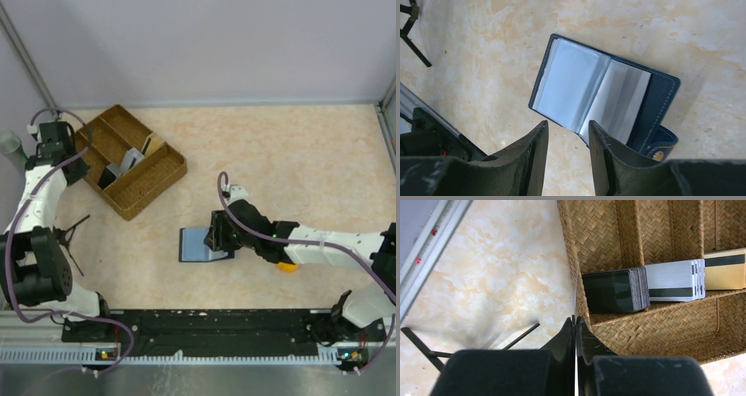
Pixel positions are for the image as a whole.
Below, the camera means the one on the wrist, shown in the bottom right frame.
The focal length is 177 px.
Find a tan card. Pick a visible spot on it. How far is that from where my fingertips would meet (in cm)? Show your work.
Where the fingertips would meet: at (575, 321), depth: about 14.9 cm
Tan card: at (724, 268), depth: about 25.1 cm
Forward = object depth - fingertip depth = 25.1 - 14.9 = 10.2 cm
Right of the fingertips: about 21.4 cm
Down from the fingertips: about -6.2 cm
Total distance = sqrt(forward^2 + right^2 + down^2) = sqrt(10.2^2 + 21.4^2 + (-6.2)^2) = 24.5 cm
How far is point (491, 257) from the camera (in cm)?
25.1
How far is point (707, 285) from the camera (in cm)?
27.0
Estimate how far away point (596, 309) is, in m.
0.26
